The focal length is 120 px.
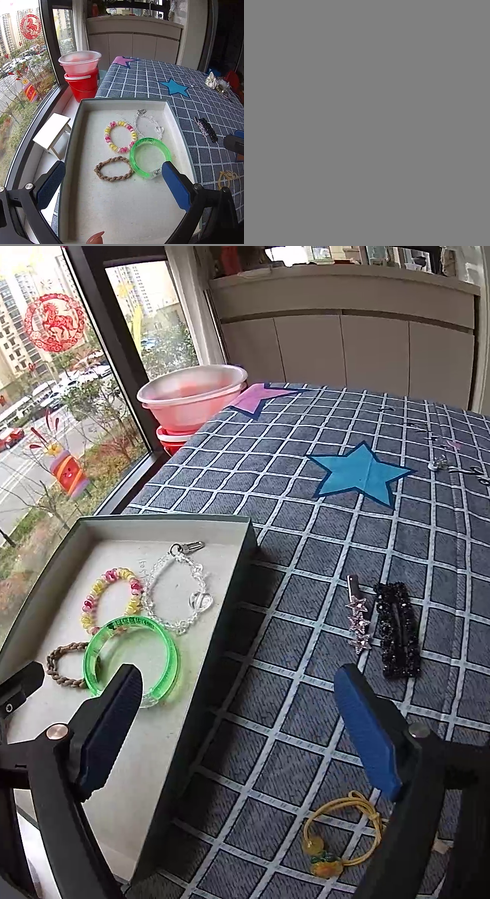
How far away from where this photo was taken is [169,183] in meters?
0.087

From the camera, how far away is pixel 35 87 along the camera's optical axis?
2.350ft

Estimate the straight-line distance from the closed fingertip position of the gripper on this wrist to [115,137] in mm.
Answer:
99

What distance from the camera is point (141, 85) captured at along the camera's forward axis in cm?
36.8

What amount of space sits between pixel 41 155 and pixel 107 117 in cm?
82.8

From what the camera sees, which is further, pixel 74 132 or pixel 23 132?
pixel 23 132

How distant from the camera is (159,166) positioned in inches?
7.38

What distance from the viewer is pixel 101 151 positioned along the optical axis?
20.5 cm

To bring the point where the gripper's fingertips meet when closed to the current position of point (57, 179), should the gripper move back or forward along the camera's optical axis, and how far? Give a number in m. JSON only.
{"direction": "back", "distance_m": 0.047}

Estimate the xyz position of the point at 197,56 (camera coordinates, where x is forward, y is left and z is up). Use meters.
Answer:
(1.025, -0.931, 0.808)

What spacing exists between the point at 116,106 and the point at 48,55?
40.69 inches

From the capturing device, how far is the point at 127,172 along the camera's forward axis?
0.589ft

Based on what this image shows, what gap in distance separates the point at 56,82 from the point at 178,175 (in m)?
1.285

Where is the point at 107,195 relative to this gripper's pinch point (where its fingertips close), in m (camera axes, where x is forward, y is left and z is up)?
(0.025, 0.011, -0.073)

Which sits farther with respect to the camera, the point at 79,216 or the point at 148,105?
the point at 148,105

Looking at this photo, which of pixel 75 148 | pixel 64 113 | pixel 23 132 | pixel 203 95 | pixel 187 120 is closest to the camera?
pixel 75 148

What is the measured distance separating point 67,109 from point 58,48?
659mm

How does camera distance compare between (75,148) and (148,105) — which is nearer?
(75,148)

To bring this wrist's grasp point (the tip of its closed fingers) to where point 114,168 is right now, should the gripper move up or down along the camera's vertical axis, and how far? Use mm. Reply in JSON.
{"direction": "down", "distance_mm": 37}

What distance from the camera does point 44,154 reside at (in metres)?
0.756

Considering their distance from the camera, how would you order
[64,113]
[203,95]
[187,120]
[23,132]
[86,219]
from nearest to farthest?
[86,219]
[187,120]
[203,95]
[23,132]
[64,113]

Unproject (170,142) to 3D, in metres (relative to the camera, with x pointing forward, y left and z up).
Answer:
(0.223, -0.100, -0.042)

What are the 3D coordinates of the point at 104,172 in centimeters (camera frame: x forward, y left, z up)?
(17.9, 2.8, -8.4)

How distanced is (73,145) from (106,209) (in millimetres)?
123

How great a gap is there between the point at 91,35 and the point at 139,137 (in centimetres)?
141.3

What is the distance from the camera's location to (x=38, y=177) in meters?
0.625

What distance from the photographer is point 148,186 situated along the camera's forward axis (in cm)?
16.5
